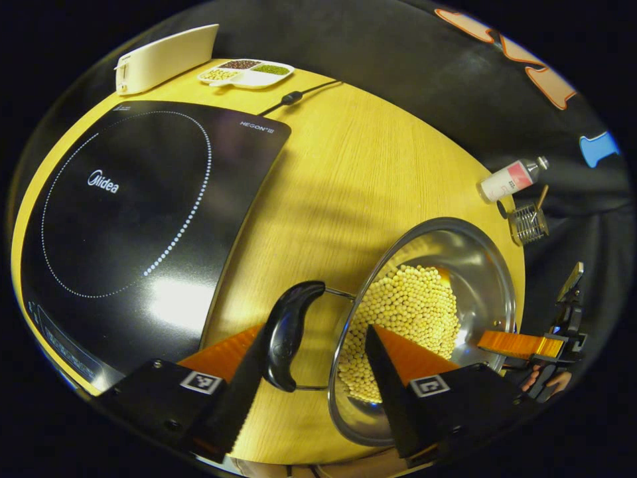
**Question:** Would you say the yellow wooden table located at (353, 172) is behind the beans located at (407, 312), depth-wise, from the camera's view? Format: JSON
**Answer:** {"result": true}

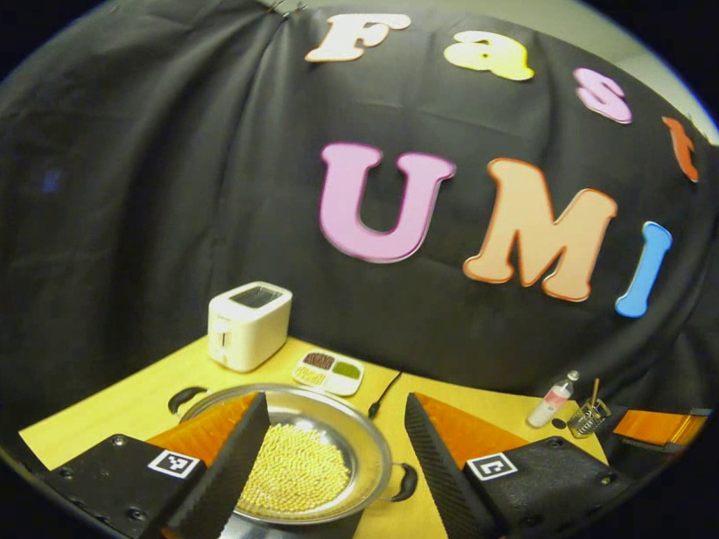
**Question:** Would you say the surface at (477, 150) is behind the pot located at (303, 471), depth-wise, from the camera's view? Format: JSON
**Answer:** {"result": true}

